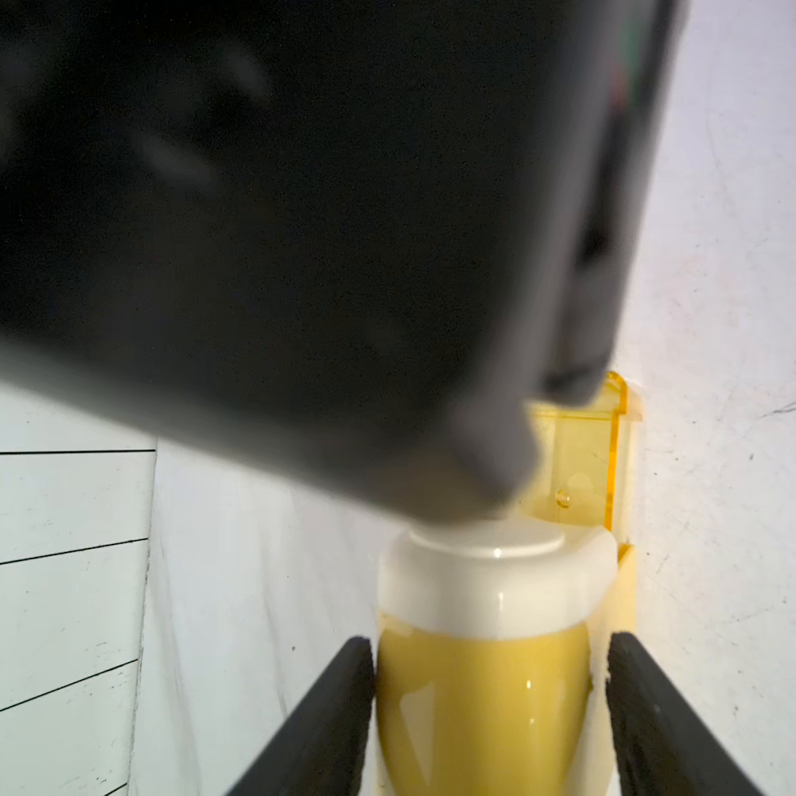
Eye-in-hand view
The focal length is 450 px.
Say the depth of the yellow pencil sharpener at 482,696.
[A] 7.4 cm
[B] 35.7 cm
[C] 16.3 cm
[D] 3.4 cm
-> A
Where does the yellow pencil sharpener at 482,696 sit laterally compared with the fingertips?
-> Right by 0.3 cm
